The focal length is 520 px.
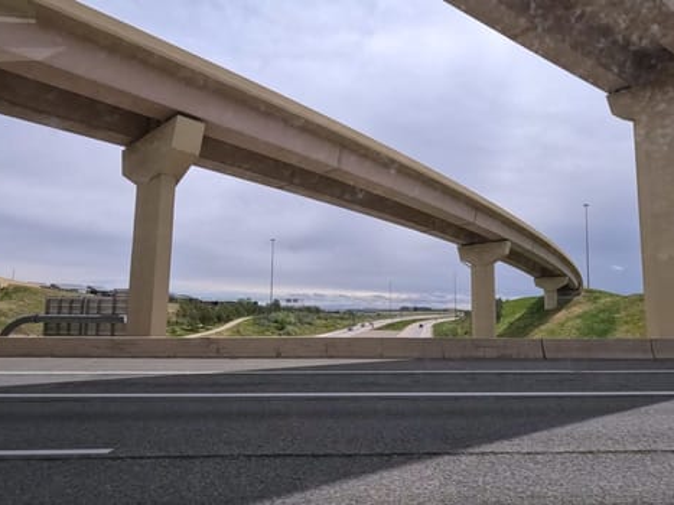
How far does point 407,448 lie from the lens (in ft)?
14.4

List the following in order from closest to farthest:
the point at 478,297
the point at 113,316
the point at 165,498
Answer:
1. the point at 165,498
2. the point at 113,316
3. the point at 478,297

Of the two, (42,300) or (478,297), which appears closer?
(478,297)

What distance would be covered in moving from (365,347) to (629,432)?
28.8 ft

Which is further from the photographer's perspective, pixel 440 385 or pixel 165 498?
pixel 440 385

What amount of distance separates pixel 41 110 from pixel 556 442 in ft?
54.2

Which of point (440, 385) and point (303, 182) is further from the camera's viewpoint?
point (303, 182)

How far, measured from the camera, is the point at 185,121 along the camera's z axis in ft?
52.5

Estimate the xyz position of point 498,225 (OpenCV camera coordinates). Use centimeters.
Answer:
(1063, -175, 3338)

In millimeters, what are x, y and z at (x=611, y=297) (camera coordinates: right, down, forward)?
(28787, 4773, 52799)

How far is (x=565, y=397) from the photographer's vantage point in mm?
6858

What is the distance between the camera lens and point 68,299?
97.4 ft

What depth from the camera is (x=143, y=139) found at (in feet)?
57.3

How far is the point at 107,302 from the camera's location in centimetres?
2905

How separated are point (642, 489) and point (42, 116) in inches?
692

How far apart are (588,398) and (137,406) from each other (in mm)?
5800

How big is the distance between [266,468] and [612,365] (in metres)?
9.68

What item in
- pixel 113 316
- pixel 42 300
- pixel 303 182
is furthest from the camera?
pixel 42 300

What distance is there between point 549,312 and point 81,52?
52339 millimetres

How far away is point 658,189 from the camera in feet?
51.5

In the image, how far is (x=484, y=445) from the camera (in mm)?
4491

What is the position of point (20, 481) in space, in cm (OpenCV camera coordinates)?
(-219, 159, 369)

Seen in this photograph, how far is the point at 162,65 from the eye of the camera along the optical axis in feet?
49.3
